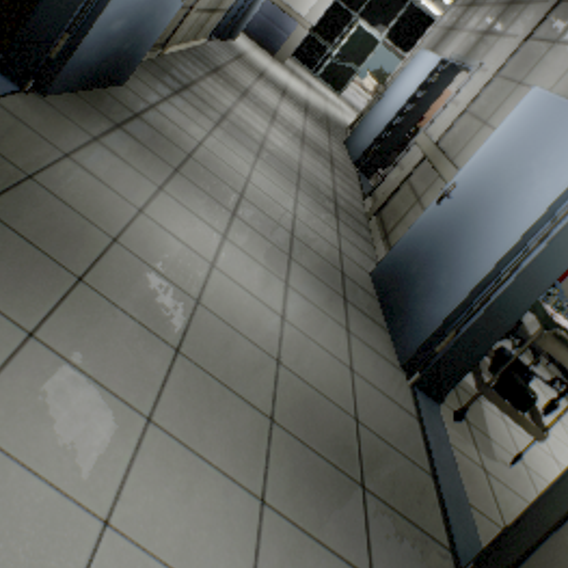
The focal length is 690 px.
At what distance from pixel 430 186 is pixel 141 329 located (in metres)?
4.42

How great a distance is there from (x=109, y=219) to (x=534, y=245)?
8.19 ft

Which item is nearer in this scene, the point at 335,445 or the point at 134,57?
the point at 335,445

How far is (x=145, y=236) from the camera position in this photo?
3.60 meters

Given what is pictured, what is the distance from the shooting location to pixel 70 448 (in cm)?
217

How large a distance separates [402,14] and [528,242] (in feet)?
51.1

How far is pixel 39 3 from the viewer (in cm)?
371

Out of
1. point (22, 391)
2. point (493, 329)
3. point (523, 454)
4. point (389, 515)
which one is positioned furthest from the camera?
point (523, 454)

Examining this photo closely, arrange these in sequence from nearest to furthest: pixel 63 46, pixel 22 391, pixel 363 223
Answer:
pixel 22 391 < pixel 63 46 < pixel 363 223

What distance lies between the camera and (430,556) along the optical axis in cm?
314

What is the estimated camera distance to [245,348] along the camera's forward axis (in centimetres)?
341

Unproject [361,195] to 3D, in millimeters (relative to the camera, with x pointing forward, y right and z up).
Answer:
(8774, 992, 1174)

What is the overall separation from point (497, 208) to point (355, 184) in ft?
14.9

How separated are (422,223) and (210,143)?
191cm

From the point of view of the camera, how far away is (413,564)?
118 inches

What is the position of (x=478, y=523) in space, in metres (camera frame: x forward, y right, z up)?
(3.70, 0.96, -1.14)

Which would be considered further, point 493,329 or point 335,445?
point 493,329

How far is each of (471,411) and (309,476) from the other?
2.35 m

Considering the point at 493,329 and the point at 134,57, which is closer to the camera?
the point at 493,329

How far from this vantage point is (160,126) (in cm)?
528

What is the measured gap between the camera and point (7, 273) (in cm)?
258

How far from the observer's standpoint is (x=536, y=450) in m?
5.31

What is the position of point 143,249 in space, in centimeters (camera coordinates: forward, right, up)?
(348, -70, 19)
